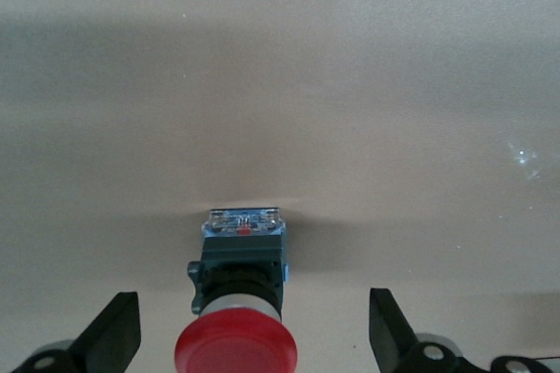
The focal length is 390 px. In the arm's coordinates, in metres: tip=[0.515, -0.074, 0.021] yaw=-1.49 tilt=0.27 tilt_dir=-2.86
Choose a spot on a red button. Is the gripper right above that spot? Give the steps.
Red button: at (237, 349)
Where the gripper would land: (256, 253)
Offset right in the image: about -0.005 m
Offset up in the image: about 0.018 m, ignoring height (the point only appears below the landing spot because of the viewpoint)
Image right, in the arm's axes = (cos(yaw), sin(yaw)) = (cos(-1.49), sin(-1.49)) = (0.081, -0.997)
Image up, in the arm's axes = (-sin(yaw), cos(yaw)) = (0.997, 0.081)
Move = offset right * image right + offset up * image up = -0.005 * (0.081, -0.997) + 0.018 * (0.997, 0.081) = (0.018, 0.006) m
Goal = tip + move = (0.515, -0.074) + (0.018, 0.006) = (0.533, -0.068) m
Distance to move = sqrt(0.018^2 + 0.006^2) = 0.019 m
Lined up (within 0.02 m)? 0.019 < 0.02, so yes
